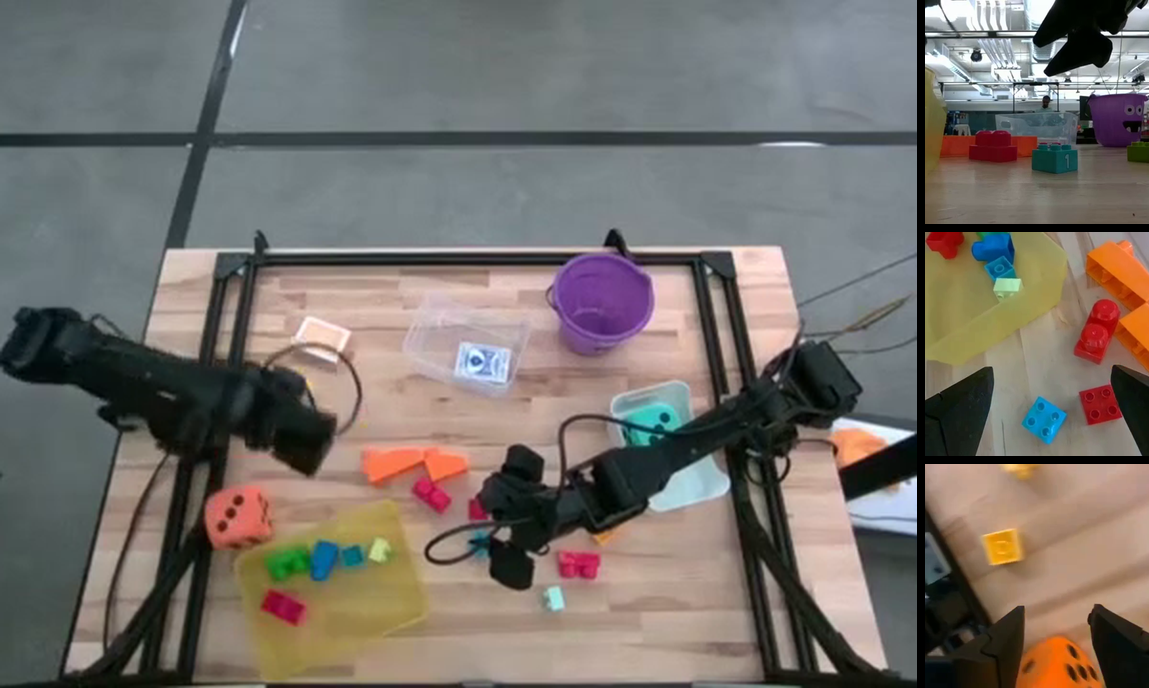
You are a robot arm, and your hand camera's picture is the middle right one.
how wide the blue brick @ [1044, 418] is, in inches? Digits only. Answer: 1.2
